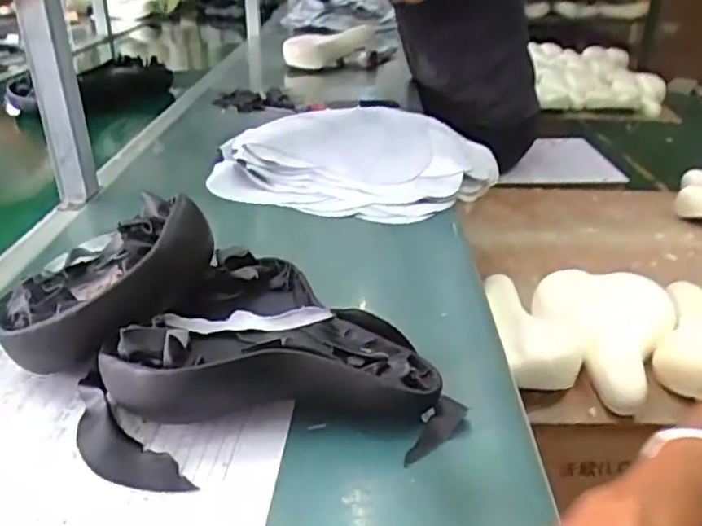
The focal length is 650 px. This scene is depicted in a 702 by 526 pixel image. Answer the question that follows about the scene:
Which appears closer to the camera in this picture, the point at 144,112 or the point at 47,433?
the point at 47,433

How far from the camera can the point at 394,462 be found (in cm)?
45.3

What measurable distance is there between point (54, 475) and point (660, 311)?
0.802 m

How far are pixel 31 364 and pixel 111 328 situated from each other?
72 millimetres

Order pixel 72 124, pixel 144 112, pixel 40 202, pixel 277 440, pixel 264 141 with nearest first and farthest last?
pixel 277 440, pixel 72 124, pixel 264 141, pixel 40 202, pixel 144 112

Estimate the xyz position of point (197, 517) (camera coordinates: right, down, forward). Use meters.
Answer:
(-0.097, 0.161, 0.410)

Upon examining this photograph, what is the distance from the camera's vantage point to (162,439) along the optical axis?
0.479 metres

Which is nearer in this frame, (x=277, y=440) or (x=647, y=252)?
(x=277, y=440)

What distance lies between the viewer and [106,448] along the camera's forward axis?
0.452 m

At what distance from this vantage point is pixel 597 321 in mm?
917

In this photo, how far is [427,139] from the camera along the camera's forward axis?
3.630 feet

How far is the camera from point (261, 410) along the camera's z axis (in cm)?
48.6

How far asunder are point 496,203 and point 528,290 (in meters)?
0.423

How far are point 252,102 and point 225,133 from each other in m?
0.108

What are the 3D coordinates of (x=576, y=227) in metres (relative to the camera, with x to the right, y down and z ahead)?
(0.473, -0.074, 1.357)

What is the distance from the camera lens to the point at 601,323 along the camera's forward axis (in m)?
0.909

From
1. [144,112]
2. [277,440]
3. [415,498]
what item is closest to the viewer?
[415,498]

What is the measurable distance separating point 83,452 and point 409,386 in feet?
0.773

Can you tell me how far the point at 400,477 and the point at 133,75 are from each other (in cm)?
132.7

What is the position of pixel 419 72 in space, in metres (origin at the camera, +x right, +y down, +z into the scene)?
(0.198, -0.547, 1.866)

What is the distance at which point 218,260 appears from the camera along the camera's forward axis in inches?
22.13

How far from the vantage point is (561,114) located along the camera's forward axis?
95.44 inches

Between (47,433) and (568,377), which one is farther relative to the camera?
(568,377)
